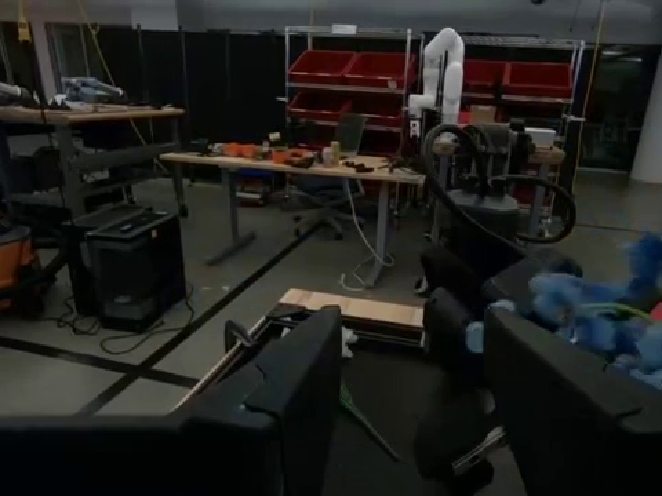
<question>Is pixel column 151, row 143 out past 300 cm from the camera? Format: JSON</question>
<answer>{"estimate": true}</answer>
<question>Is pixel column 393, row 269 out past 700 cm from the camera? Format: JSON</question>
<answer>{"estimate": false}</answer>
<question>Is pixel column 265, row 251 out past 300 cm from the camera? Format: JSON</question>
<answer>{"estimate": true}</answer>
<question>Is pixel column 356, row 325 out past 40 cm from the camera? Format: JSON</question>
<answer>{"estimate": true}</answer>
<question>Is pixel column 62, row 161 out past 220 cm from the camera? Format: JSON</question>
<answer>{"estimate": true}</answer>
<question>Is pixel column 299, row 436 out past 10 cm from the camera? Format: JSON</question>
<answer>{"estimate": false}</answer>
